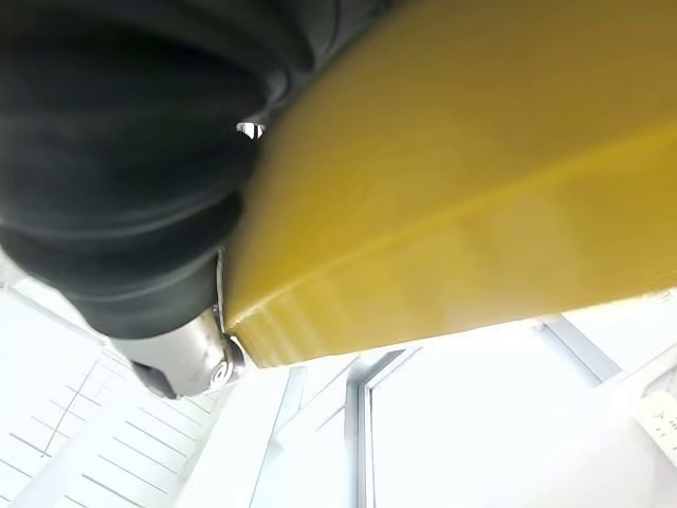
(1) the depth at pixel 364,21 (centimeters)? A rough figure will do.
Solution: Looks like 5 cm.
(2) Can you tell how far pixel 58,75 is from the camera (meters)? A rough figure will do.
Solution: Pixel 58,75 sits about 0.04 m away.
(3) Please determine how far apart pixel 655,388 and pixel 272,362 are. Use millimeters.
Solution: About 937 mm, straight-line.
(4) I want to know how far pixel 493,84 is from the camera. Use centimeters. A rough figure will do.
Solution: 4 cm, roughly.
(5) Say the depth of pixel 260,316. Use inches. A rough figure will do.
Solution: Somewhere near 3 in.
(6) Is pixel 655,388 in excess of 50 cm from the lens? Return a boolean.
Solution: true
